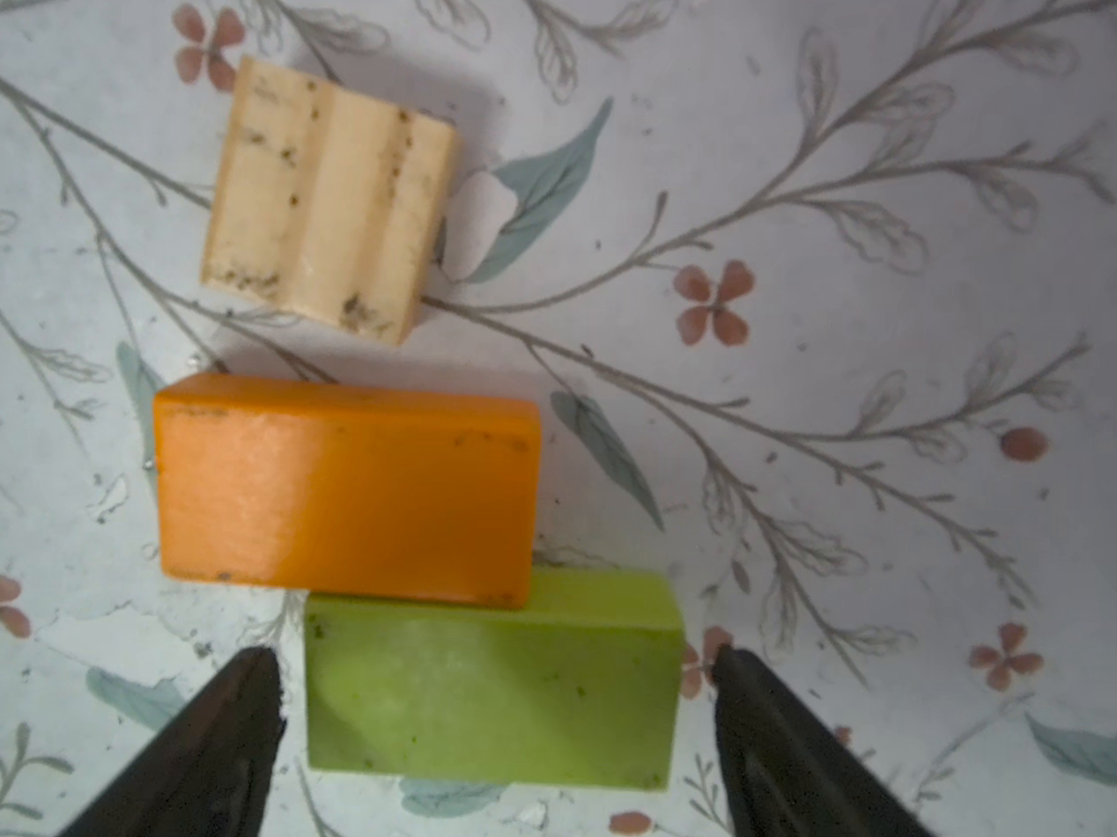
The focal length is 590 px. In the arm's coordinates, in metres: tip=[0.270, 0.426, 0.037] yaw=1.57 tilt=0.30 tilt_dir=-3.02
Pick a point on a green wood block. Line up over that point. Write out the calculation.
Green wood block: at (535, 693)
Where the gripper would land: (491, 684)
Gap right in the image ≈ 0.007 m
Gap up in the image ≈ -0.001 m
Image right, in the arm's axes = (cos(yaw), sin(yaw)) = (cos(1.57), sin(1.57)) = (0.001, 1.000)
Image up, in the arm's axes = (-sin(yaw), cos(yaw)) = (-1.000, 0.001)
Move = gap right × image right + gap up × image up = 0.007 × (0.001, 1.000) + (-0.001) × (-1.000, 0.001) = (0.001, 0.007) m
Goal = tip + move = (0.270, 0.426) + (0.001, 0.007) = (0.271, 0.433) m
Length of the move = √(0.001² + 0.007²) = 0.007 m
Already lined up (within 0.02 m)? 0.007 < 0.02, so yes
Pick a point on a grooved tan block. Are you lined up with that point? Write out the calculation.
Grooved tan block: at (336, 165)
Where the gripper would land: (491, 684)
Gap right in the image ≈ -0.020 m
Gap up in the image ≈ 0.075 m
Image right, in the arm's axes = (cos(yaw), sin(yaw)) = (cos(1.57), sin(1.57)) = (0.001, 1.000)
Image up, in the arm's axes = (-sin(yaw), cos(yaw)) = (-1.000, 0.001)
Move = gap right × image right + gap up × image up = -0.020 × (0.001, 1.000) + 0.075 × (-1.000, 0.001) = (-0.075, -0.020) m
Goal = tip + move = (0.270, 0.426) + (-0.075, -0.020) = (0.195, 0.406) m
Length of the move = √((-0.075)² + (-0.020)²) = 0.078 m
Lined up (within 0.02 m)? 0.078 ≥ 0.02, so no
